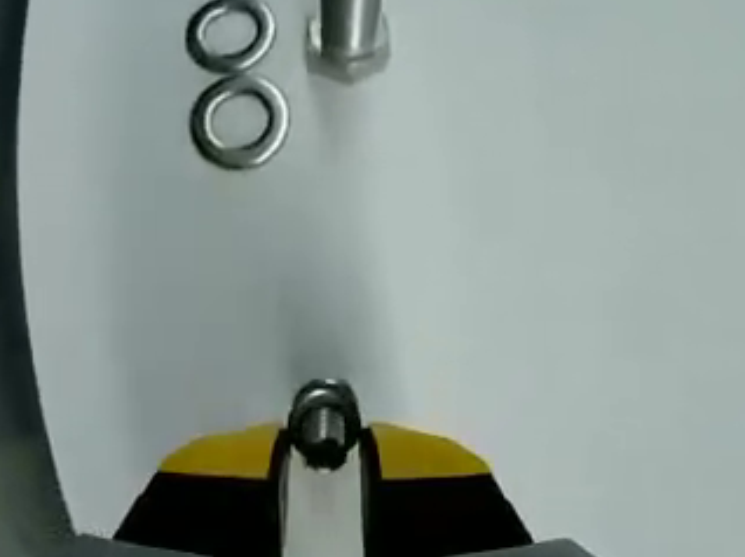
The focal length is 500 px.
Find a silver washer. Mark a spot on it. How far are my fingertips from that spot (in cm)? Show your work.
Where the fingertips would meet: pixel (346, 415), depth ≈ 12.8 cm
Silver washer: pixel (235, 157), depth ≈ 17.5 cm
Forward = object depth - fingertip depth = 17.5 - 12.8 = 4.7 cm
Right of the fingertips ≈ -3.6 cm
Down from the fingertips ≈ -7.5 cm
Straight-line distance = √(forward² + right² + down²) = √(4.7² + (-3.6)² + (-7.5)²) = 9.6 cm
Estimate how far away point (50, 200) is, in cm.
17.6
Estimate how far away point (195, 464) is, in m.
0.086
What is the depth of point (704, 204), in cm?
16.7
